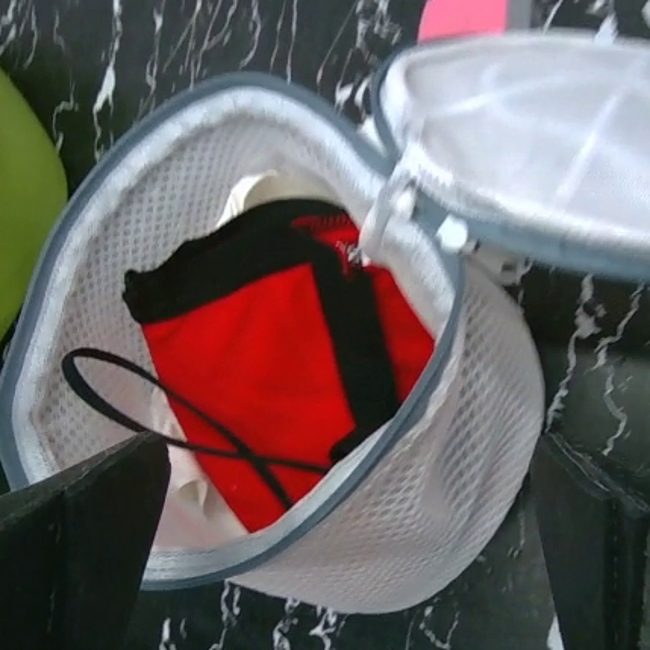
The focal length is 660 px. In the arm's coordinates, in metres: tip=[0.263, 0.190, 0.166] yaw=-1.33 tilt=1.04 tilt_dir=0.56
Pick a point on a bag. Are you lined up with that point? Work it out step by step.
Bag: at (621, 162)
Going straight down, the gripper lands at: (384, 443)
Gap right in the image ~ 0.055 m
Gap up in the image ~ 0.075 m
Image right, in the arm's axes = (cos(yaw), sin(yaw)) = (cos(-1.33), sin(-1.33)) = (0.238, -0.971)
Image up, in the arm's axes = (-sin(yaw), cos(yaw)) = (0.971, 0.238)
Move = gap right * image right + gap up * image up = 0.055 * (0.238, -0.971) + 0.075 * (0.971, 0.238) = (0.086, -0.036) m
New position = tip + move = (0.263, 0.190) + (0.086, -0.036) = (0.349, 0.154) m
Distance to move = sqrt(0.086**2 + (-0.036)**2) = 0.093 m
Lined up (within 0.02 m)? 0.093 >= 0.02, so no
